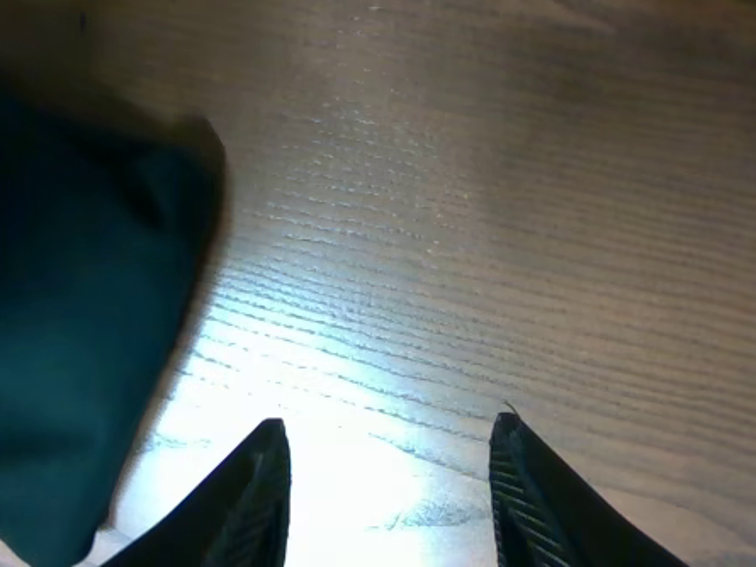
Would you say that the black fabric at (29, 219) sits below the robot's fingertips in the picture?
No.
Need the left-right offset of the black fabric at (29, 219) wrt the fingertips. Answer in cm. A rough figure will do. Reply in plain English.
13cm to the left or so.
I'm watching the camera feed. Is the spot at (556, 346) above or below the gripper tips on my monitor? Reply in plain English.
The spot at (556, 346) appears above the gripper tips in the frame.
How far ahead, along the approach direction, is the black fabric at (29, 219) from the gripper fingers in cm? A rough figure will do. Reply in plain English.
Something like 12cm.
